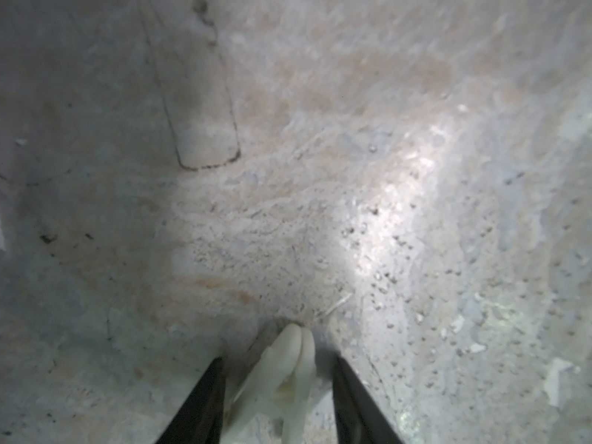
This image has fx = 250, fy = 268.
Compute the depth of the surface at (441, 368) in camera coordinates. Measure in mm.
Maybe 97 mm.
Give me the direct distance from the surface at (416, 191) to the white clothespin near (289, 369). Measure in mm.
The distance is about 66 mm.
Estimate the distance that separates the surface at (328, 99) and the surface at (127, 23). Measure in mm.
roughly 57 mm
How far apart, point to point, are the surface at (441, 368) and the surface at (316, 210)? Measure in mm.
Around 75 mm, point to point.
